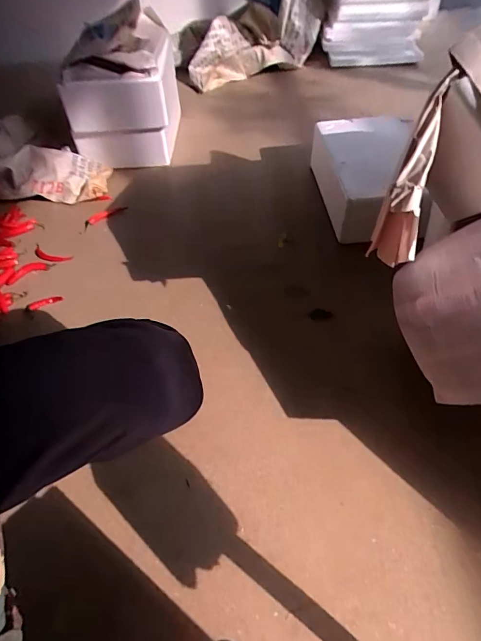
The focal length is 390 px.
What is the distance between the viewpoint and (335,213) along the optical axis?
120.4 cm

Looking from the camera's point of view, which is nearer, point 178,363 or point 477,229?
point 178,363

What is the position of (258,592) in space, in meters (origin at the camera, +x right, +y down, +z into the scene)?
(0.026, 0.390, 0.566)

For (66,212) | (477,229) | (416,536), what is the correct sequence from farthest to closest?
1. (66,212)
2. (416,536)
3. (477,229)

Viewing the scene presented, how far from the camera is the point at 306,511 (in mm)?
635

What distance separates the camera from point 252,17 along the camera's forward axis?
1702mm

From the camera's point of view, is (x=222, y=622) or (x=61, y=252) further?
(x=61, y=252)

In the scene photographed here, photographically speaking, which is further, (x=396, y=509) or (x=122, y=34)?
(x=122, y=34)

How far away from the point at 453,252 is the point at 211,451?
0.496 metres

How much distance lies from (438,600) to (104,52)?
5.107 ft

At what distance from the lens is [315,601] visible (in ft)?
1.833

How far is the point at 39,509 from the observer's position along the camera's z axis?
2.149 feet

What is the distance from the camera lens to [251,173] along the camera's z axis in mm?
1353

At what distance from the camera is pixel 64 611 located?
54.8 cm

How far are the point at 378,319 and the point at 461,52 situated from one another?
0.523 meters

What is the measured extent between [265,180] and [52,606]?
1250mm

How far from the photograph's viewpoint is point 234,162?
1329 millimetres

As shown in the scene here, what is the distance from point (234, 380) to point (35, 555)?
43.7 cm

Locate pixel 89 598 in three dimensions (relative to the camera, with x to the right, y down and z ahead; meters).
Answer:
(-0.218, 0.399, 0.561)

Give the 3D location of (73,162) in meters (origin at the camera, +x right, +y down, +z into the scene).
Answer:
(-0.558, -0.527, 1.275)

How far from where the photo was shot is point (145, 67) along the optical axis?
3.660 ft

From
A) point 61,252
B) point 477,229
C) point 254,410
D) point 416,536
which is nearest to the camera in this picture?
point 477,229

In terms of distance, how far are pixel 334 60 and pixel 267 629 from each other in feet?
6.513
